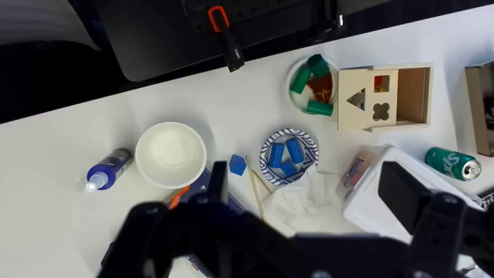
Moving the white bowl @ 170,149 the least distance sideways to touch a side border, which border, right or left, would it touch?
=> left
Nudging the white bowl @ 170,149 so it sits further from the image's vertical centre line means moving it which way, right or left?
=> left
